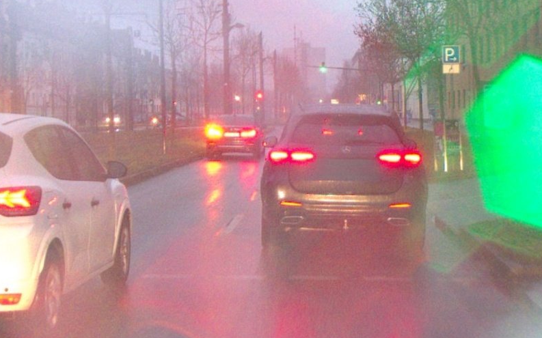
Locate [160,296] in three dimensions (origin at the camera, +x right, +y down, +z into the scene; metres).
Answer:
(-0.92, 1.02, 9.42)

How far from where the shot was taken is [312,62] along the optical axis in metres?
11.5

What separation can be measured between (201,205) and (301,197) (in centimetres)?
104

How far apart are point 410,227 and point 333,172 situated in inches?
38.3

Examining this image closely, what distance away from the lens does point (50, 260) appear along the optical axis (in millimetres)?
6921

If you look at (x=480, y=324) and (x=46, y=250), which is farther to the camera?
(x=480, y=324)

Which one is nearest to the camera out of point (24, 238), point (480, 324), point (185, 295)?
point (24, 238)

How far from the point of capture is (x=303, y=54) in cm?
1144

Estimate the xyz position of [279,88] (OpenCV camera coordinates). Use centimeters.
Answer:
(9, -80, 1154)

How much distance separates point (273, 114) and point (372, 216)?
1.44 meters

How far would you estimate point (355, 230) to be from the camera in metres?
11.5

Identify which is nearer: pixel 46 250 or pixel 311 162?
pixel 46 250

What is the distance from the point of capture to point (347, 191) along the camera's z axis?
11560mm

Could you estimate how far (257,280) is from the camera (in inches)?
446

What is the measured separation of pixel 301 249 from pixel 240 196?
32.6 inches

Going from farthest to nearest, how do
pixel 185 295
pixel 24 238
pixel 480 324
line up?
pixel 480 324, pixel 185 295, pixel 24 238

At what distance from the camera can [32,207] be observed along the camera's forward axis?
6953 millimetres

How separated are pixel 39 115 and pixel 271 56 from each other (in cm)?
426

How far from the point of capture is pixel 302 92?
11.5 m

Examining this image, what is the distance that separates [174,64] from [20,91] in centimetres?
3634

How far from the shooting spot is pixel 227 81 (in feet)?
38.0

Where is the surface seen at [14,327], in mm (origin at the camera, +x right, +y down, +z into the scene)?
(-1487, 874, 6590)

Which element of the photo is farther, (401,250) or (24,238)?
(401,250)
